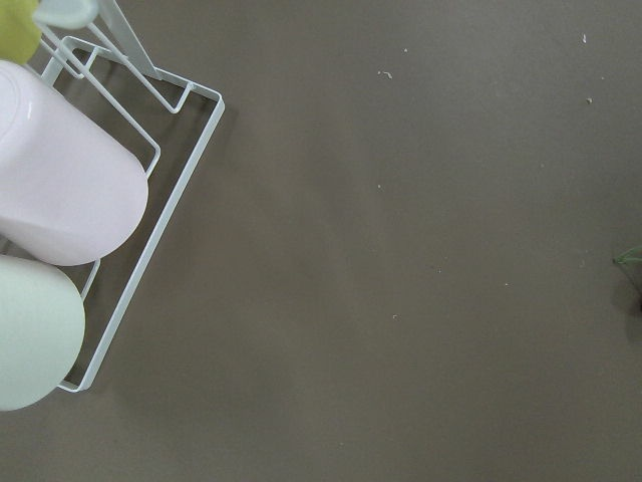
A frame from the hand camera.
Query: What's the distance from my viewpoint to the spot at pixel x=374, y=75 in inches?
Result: about 14.3 inches
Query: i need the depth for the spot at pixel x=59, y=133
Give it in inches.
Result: about 7.6 inches
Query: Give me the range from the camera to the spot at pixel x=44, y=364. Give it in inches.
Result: about 8.6 inches
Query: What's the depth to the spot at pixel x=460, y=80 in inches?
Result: about 14.4 inches
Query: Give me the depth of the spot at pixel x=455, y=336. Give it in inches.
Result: about 12.8 inches
